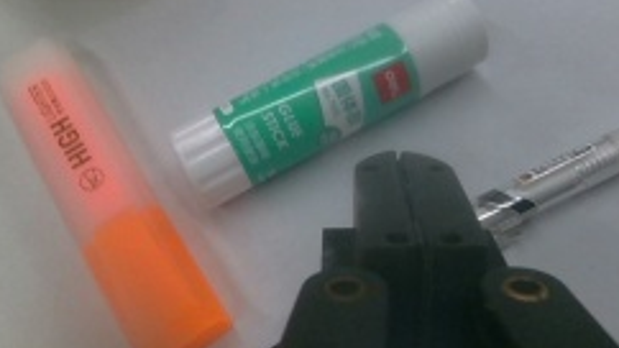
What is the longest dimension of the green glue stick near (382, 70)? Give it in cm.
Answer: Estimated 9.5 cm.
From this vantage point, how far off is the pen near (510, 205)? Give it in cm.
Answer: 15.2 cm.
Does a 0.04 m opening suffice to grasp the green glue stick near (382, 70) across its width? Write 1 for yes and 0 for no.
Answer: 1
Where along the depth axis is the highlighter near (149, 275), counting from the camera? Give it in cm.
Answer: I'd estimate 14.2 cm.
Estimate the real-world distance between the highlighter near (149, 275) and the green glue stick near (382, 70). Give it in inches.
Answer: They're about 3.3 in apart.
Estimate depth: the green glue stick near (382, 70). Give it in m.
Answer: Depth: 0.156 m.
